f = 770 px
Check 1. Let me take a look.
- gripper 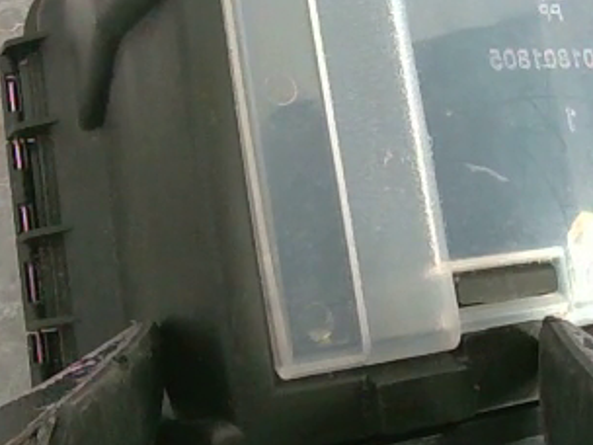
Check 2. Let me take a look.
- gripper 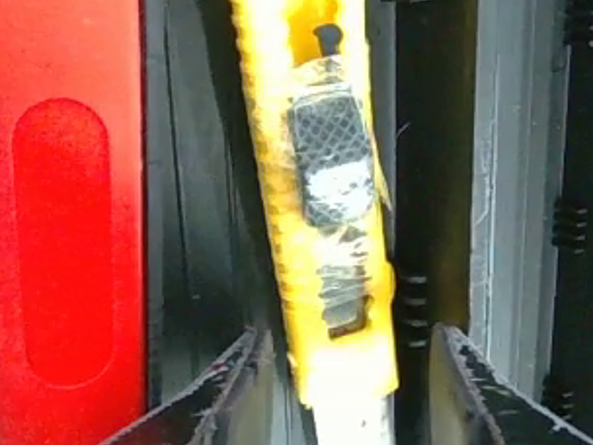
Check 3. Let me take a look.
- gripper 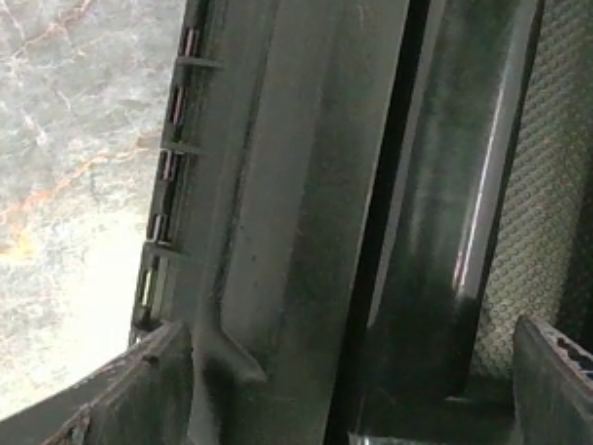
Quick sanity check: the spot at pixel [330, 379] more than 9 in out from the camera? No.
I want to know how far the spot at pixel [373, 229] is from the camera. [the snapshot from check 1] 5.3 in.
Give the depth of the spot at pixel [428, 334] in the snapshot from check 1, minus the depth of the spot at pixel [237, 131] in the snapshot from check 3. -1.1 in.
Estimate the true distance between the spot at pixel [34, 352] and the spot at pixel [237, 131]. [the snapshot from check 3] 8.5 in.
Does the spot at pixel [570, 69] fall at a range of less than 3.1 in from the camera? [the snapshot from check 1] No.
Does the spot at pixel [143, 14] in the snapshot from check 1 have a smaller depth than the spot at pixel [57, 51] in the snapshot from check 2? No.
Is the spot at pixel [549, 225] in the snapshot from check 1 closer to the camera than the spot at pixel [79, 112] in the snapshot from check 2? No.
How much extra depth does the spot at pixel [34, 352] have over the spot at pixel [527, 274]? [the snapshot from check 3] 7.5 in.
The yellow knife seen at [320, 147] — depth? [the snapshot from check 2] 5.3 in.
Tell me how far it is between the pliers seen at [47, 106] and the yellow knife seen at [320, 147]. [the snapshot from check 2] 1.8 in.
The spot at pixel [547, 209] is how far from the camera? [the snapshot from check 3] 5.9 in.
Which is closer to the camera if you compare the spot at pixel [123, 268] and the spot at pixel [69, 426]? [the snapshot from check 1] The spot at pixel [69, 426].
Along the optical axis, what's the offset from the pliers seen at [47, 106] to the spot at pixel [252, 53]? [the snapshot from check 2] 0.8 in.
